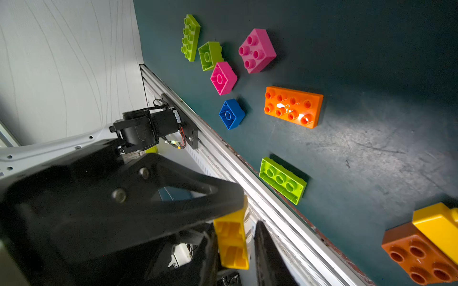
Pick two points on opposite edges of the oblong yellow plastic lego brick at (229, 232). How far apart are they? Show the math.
Physical span: about 1.6 cm
Edges: (215, 233), (244, 232)
Apparent span = sqrt((244 - 215)^2 + (233 - 232)^2) = 29 px
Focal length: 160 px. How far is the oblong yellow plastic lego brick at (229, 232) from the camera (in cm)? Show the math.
Depth = focal length * physical span / apparent span = 160 * 1.6 / 29 = 8.8 cm
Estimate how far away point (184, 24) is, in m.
0.304
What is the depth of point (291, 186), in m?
0.211
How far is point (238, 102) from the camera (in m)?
0.252
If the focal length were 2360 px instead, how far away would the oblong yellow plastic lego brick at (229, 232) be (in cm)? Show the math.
Depth = focal length * physical span / apparent span = 2360 * 1.6 / 29 = 130.2 cm
